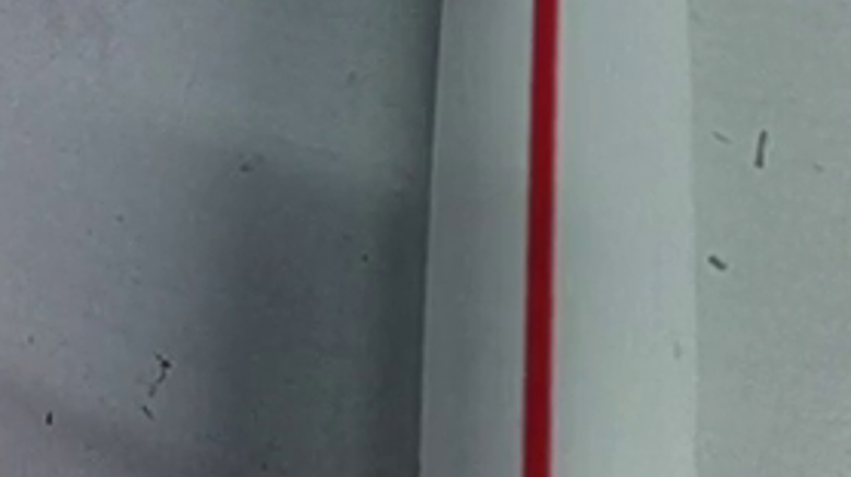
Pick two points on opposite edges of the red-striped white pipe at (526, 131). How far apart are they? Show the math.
Real size ~ 2.6 cm
Edge pixels: (436, 131), (690, 131)
Size in the image = 690 - 436 = 254 px
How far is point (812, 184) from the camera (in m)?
0.11
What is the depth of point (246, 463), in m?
0.11
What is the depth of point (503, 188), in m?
0.10
